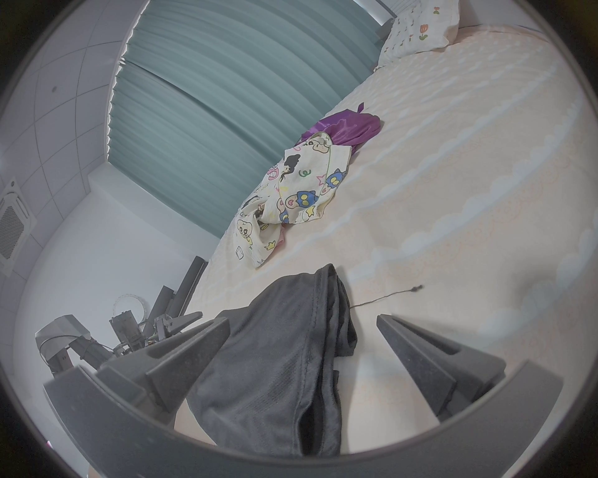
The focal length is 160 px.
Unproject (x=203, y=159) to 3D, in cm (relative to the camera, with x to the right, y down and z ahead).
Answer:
(-110.3, -92.6, 159.1)

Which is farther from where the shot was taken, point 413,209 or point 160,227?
point 160,227

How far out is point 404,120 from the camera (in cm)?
19.7

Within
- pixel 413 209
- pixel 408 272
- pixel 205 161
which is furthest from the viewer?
pixel 205 161

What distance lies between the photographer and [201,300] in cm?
63.4

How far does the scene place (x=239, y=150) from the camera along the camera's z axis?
1.500 m

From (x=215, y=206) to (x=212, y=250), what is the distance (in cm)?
76.7

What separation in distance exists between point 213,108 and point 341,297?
1.889 m

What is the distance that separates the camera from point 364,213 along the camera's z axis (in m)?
0.172

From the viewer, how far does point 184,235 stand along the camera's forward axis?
2200mm

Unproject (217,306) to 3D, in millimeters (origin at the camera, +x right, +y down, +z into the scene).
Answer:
(-227, 186, 406)

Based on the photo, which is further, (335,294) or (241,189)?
(241,189)

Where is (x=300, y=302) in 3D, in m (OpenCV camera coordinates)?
(0.002, 0.059, 0.147)

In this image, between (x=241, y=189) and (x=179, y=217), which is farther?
(x=179, y=217)

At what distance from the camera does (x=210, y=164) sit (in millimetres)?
1634

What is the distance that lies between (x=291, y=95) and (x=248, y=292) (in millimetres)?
1565

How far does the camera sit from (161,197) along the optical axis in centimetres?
204.4

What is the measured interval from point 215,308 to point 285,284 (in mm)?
358

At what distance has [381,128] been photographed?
24.3 centimetres

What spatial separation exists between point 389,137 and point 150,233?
3022 mm

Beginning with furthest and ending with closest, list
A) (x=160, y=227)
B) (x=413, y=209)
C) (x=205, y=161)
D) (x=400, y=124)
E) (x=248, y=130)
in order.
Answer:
(x=160, y=227)
(x=205, y=161)
(x=248, y=130)
(x=400, y=124)
(x=413, y=209)

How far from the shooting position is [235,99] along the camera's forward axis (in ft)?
3.693

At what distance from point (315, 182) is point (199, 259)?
2572 mm
